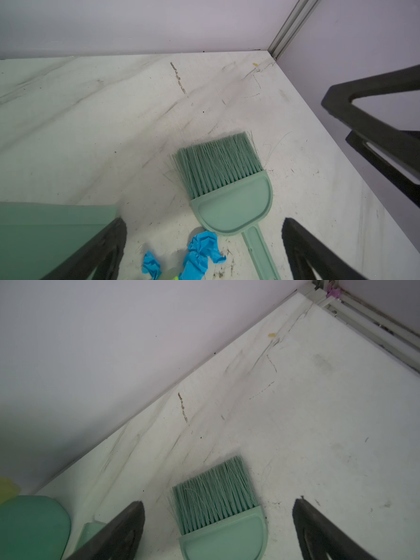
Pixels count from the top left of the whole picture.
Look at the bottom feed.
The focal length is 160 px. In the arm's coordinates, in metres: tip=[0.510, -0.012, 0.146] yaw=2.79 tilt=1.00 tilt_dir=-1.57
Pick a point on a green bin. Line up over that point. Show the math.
Green bin: pixel (27, 527)
Going straight down, the gripper lands at: (264, 502)
Offset right in the image ≈ -0.414 m
Offset up in the image ≈ -0.038 m
Image right, in the arm's axes = (cos(yaw), sin(yaw)) = (cos(2.79), sin(2.79)) = (-0.939, 0.344)
Image up, in the arm's axes = (-sin(yaw), cos(yaw)) = (-0.344, -0.939)
Move = offset right * image right + offset up * image up = -0.414 * (-0.939, 0.344) + (-0.038) * (-0.344, -0.939) = (0.402, -0.107) m
Goal = tip + move = (0.510, -0.012) + (0.402, -0.107) = (0.912, -0.119) m
Distance to move = sqrt(0.402^2 + (-0.107)^2) = 0.416 m
Lined up already (within 0.02 m)? 0.416 >= 0.02, so no
